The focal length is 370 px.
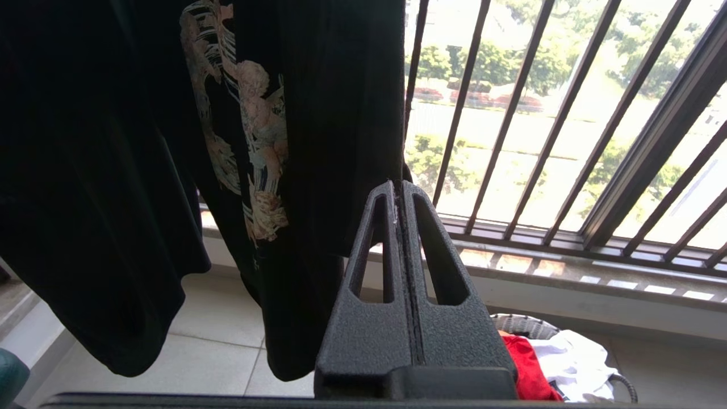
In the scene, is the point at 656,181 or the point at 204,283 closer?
the point at 656,181

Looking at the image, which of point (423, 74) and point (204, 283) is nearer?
point (423, 74)

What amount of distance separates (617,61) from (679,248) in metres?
0.657

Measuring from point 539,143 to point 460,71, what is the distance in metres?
0.301

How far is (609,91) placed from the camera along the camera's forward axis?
2.829ft

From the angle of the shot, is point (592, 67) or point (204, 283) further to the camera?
point (204, 283)

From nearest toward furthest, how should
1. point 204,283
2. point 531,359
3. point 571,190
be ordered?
point 531,359 < point 571,190 < point 204,283

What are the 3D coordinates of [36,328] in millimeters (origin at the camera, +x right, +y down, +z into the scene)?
(-926, 339, 1033)

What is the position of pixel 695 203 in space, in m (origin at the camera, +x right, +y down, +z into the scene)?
(0.949, -0.013, 1.044)

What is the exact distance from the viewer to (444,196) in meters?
1.151

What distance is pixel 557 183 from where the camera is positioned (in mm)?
1061

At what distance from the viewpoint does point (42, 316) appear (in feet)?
3.438

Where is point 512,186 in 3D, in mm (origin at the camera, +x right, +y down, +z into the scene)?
(438, -66, 1084)

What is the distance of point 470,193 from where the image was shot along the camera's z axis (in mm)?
1126

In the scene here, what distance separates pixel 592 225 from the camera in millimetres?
1143

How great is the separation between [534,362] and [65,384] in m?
1.296

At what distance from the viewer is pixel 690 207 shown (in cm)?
105.5

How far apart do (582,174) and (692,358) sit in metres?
0.820

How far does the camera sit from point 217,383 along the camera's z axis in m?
1.102

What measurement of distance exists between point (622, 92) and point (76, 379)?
65.83 inches

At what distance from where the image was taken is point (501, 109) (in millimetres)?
926

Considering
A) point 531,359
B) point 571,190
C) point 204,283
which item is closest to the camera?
point 531,359

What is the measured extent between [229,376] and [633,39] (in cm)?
136.0
